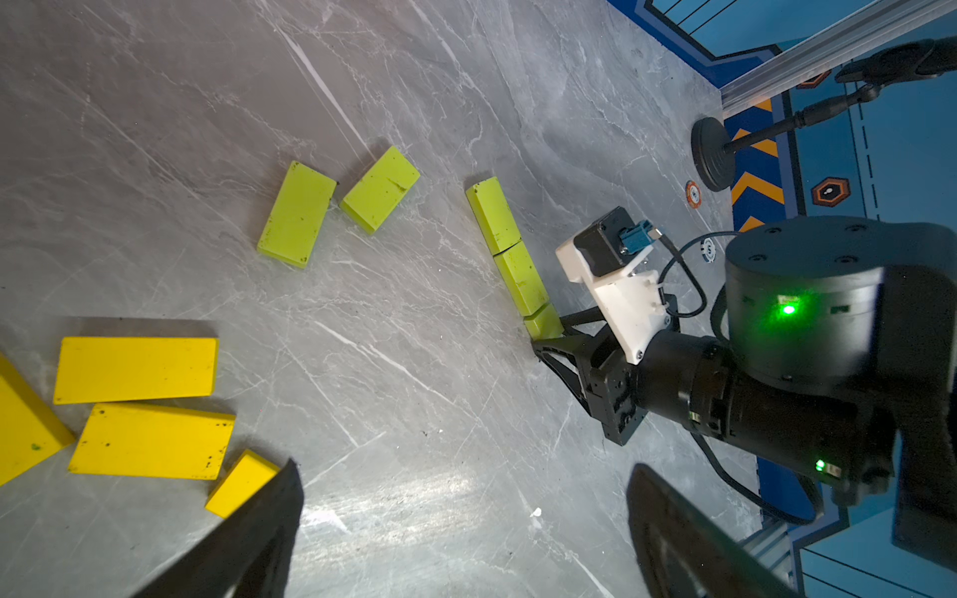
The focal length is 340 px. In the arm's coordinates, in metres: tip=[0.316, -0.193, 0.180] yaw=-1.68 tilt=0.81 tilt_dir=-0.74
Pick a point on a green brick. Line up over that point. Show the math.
Green brick: at (486, 198)
Where the gripper would land: (344, 405)
Gap right in the picture ≈ 0.109 m
Gap up in the picture ≈ 0.159 m
Picture right, in the arm's axes = (cos(yaw), sin(yaw)) = (cos(-1.68), sin(-1.68)) = (-0.109, -0.994)
Picture up, in the arm's axes = (-sin(yaw), cos(yaw)) = (0.994, -0.109)
Move = gap right × picture right + gap up × picture up = 0.109 × (-0.109, -0.994) + 0.159 × (0.994, -0.109) = (0.146, -0.126) m
Goal = tip + move = (0.316, -0.193) + (0.146, -0.126) = (0.462, -0.319) m
Length of the move = √(0.146² + (-0.126)²) = 0.193 m
Lined up before moving (within 0.02 m)? 0.193 ≥ 0.02, so no
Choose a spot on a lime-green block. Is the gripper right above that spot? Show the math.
Lime-green block: at (300, 206)
Where the gripper would land: (344, 405)
Gap right in the picture ≈ -0.037 m
Gap up in the picture ≈ 0.123 m
Picture right, in the arm's axes = (cos(yaw), sin(yaw)) = (cos(-1.68), sin(-1.68)) = (-0.109, -0.994)
Picture up, in the arm's axes = (-sin(yaw), cos(yaw)) = (0.994, -0.109)
Move = gap right × picture right + gap up × picture up = -0.037 × (-0.109, -0.994) + 0.123 × (0.994, -0.109) = (0.126, 0.023) m
Goal = tip + move = (0.316, -0.193) + (0.126, 0.023) = (0.442, -0.170) m
Length of the move = √(0.126² + 0.023²) = 0.128 m
Lined up (within 0.02 m)? 0.128 ≥ 0.02, so no
